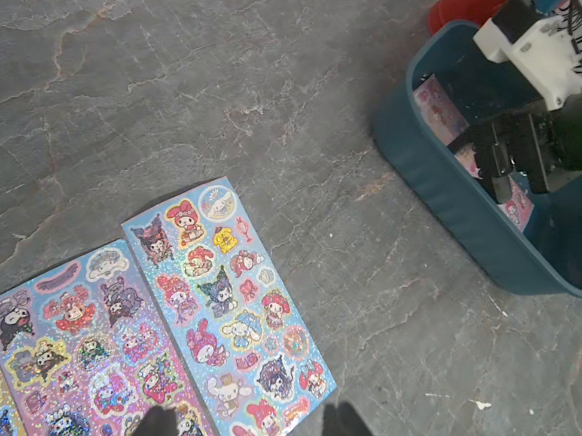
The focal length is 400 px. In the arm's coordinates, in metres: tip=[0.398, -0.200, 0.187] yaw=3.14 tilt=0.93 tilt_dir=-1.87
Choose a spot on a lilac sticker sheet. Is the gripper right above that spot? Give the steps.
Lilac sticker sheet: at (258, 367)
Spot straight below the gripper: (144, 393)
Offset right in the image ~ 0.075 m
Offset up in the image ~ 0.014 m
Image right, in the arm's axes = (cos(yaw), sin(yaw)) = (cos(3.14), sin(3.14)) = (-1.000, 0.002)
Image up, in the arm's axes = (-sin(yaw), cos(yaw)) = (-0.002, -1.000)
Move = offset right * image right + offset up * image up = 0.075 * (-1.000, 0.002) + 0.014 * (-0.002, -1.000) = (-0.075, -0.014) m
Goal = tip + move = (0.398, -0.200) + (-0.075, -0.014) = (0.323, -0.214) m
Distance to move = sqrt((-0.075)**2 + (-0.014)**2) = 0.076 m
Lined up (within 0.02 m)? 0.076 >= 0.02, so no
